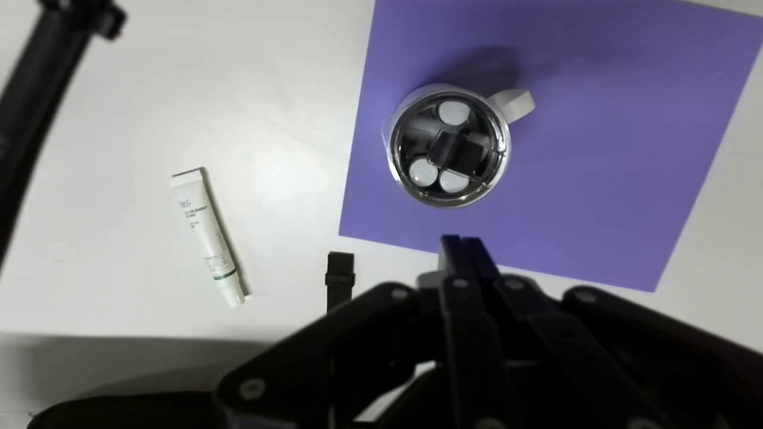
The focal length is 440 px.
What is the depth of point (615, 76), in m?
0.381
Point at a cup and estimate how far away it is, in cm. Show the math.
Position in the image: (446, 128)
Edges: (383, 141), (510, 150)
Apparent size = sqrt((510 - 383)**2 + (150 - 141)**2) = 127 px
Actual size ~ 8.9 cm
Depth = focal length * actual size / apparent size = 440 * 8.9 / 127 = 30.8 cm
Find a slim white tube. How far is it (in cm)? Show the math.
Position in the image: (186, 182)
Edges: (182, 173), (242, 302)
Apparent size = sqrt((242 - 182)**2 + (302 - 173)**2) = 142 px
Actual size ~ 14.3 cm
Depth = focal length * actual size / apparent size = 440 * 14.3 / 142 = 44.3 cm
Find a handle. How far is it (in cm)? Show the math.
Position in the image: (512, 102)
Edges: (498, 110), (531, 94)
Apparent size = sqrt((531 - 498)**2 + (110 - 94)**2) = 37 px
Actual size ~ 2.8 cm
Depth = focal length * actual size / apparent size = 440 * 2.8 / 37 = 33.3 cm
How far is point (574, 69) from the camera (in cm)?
38.0
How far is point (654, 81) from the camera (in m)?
0.382
